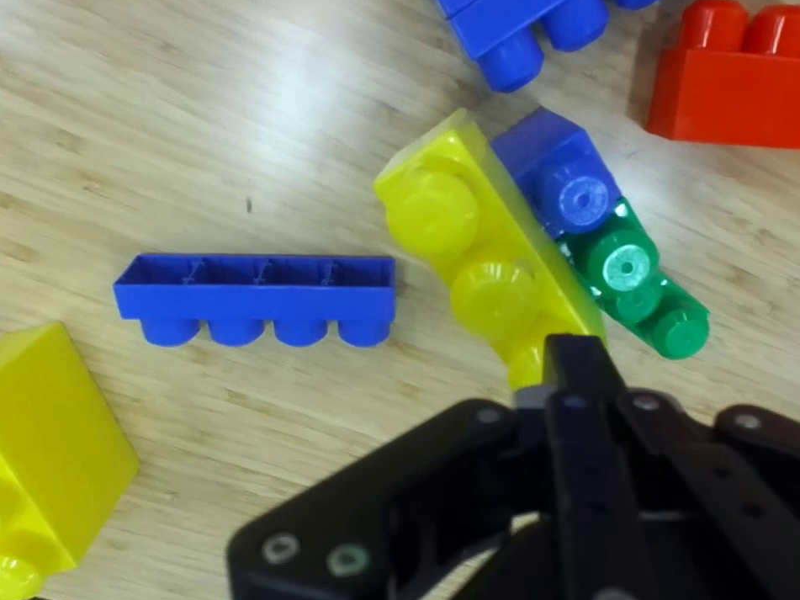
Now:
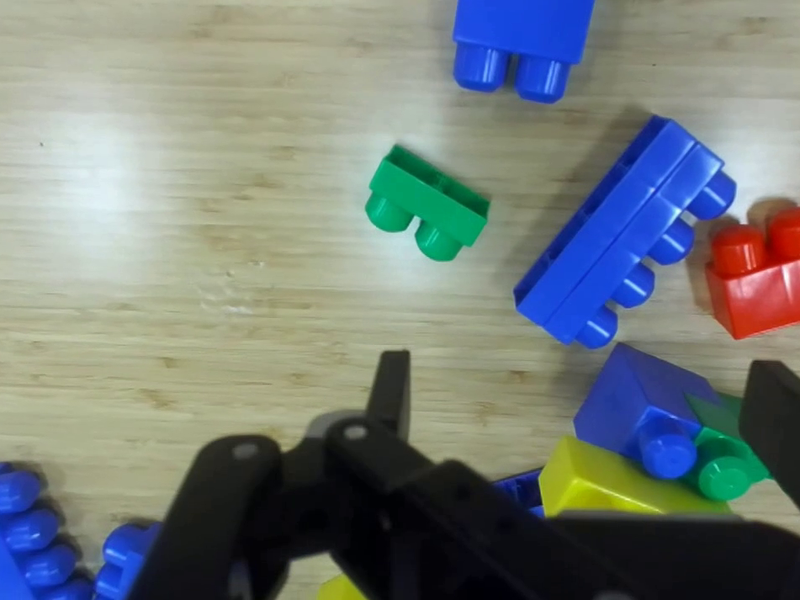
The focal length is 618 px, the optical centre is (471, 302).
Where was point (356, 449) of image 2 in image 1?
on the gripper
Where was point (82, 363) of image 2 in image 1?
out of view
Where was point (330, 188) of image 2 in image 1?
out of view
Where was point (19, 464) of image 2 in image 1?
out of view
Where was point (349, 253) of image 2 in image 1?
out of view
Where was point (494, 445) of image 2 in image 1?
[320, 204]
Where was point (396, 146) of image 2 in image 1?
out of view
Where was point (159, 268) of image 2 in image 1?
out of view
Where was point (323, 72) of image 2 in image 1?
out of view
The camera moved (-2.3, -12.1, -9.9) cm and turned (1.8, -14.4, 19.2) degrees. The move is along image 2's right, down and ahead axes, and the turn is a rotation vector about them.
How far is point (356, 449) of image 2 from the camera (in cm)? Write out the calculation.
Same point in image 1: it moves with the camera, so can't triangulate
Estimated depth ≈ 10.9 cm
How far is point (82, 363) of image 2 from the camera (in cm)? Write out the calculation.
Same point in image 1: out of view, so can't triangulate
Estimated depth ≈ 39.8 cm
